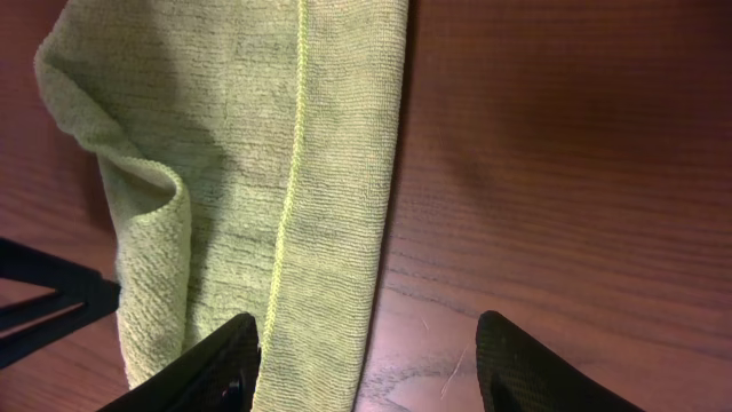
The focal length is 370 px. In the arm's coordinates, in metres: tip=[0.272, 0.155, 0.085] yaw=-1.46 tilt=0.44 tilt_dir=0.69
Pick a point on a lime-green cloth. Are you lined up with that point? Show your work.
Lime-green cloth: at (227, 96)
Where the gripper would land: (411, 262)
Offset right in the picture ≈ -0.103 m
Offset up in the picture ≈ 0.087 m
Picture right, in the arm's axes = (cos(yaw), sin(yaw)) = (cos(-1.46), sin(-1.46)) = (0.111, -0.994)
Picture up, in the arm's axes = (-sin(yaw), cos(yaw)) = (0.994, 0.111)
Move = offset right × picture right + offset up × picture up = -0.103 × (0.111, -0.994) + 0.087 × (0.994, 0.111) = (0.075, 0.112) m
Target = tip + move = (0.272, 0.155) + (0.075, 0.112) = (0.347, 0.267) m
Distance to move = √(0.075² + 0.112²) = 0.135 m
Lined up (within 0.02 m)? 0.135 ≥ 0.02, so no
